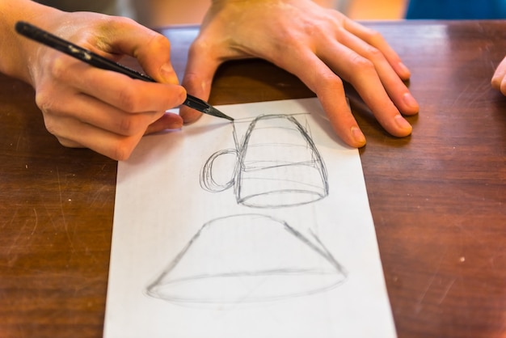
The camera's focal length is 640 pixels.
For a 2 cm opening, is the black pencil at (104, 63) narrow enough? yes
How far is the black pencil at (104, 63) from me, looking through this camera, in cm? Leave out the unit. 44
What is the real-world size of the black pencil at (104, 63) at its longest, in cm? Leave out the unit. 16
